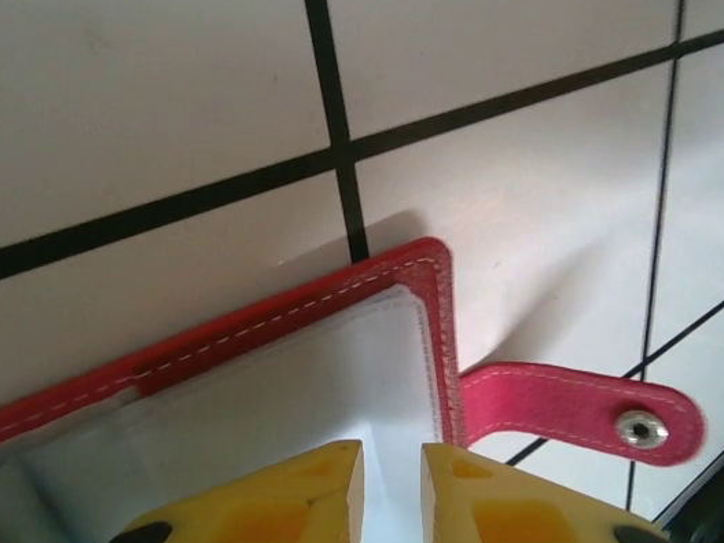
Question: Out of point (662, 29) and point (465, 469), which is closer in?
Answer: point (465, 469)

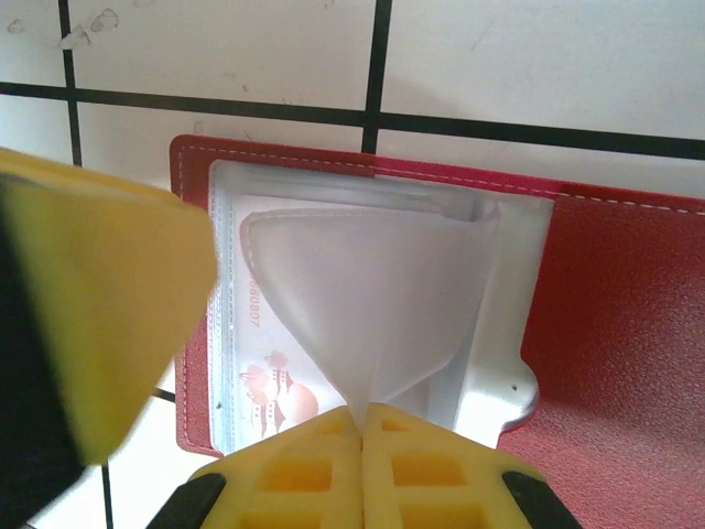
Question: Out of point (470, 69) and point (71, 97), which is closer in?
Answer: point (470, 69)

